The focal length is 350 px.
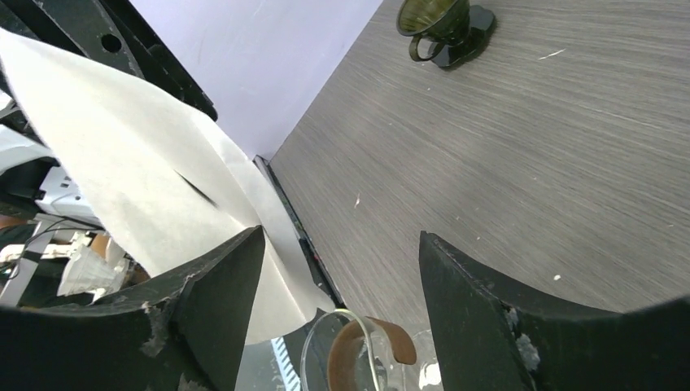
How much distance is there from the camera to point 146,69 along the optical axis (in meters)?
0.18

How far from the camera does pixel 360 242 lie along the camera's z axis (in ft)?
1.56

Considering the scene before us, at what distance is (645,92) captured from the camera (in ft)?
0.97

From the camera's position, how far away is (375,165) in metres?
0.52

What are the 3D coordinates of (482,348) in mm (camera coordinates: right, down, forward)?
(31, 35, 81)

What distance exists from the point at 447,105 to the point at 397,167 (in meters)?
0.10

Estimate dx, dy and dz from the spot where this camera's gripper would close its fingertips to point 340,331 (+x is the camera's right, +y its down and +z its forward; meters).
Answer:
(-0.002, 0.095, 0.143)

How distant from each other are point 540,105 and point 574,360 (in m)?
0.37

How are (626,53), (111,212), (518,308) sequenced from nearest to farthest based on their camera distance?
(518,308)
(111,212)
(626,53)

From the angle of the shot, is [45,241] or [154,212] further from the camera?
[45,241]

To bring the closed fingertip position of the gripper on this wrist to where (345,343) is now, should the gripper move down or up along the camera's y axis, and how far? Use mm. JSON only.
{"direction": "down", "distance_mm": 107}

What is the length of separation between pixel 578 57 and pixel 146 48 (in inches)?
15.11

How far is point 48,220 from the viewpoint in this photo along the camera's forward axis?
2.304 ft

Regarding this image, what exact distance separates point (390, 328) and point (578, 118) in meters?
0.26

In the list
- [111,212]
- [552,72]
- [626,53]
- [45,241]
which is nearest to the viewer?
[111,212]

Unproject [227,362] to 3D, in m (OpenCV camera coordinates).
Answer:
(-0.036, 0.050, 0.106)

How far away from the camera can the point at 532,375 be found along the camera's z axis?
0.06m

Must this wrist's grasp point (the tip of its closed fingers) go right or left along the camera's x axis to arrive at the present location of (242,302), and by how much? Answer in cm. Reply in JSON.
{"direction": "left", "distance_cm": 3.2}

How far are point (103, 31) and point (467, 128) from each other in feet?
1.20

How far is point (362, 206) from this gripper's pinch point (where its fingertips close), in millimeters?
351

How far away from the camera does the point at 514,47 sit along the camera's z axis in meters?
0.42

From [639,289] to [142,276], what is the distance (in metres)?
0.89

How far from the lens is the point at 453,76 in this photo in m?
0.47

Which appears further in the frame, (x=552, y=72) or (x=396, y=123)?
(x=396, y=123)

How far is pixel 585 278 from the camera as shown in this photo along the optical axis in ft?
0.90

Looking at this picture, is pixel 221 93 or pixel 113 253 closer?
pixel 221 93

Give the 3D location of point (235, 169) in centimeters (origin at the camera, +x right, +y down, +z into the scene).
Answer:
(-4.7, -1.1, 14.8)
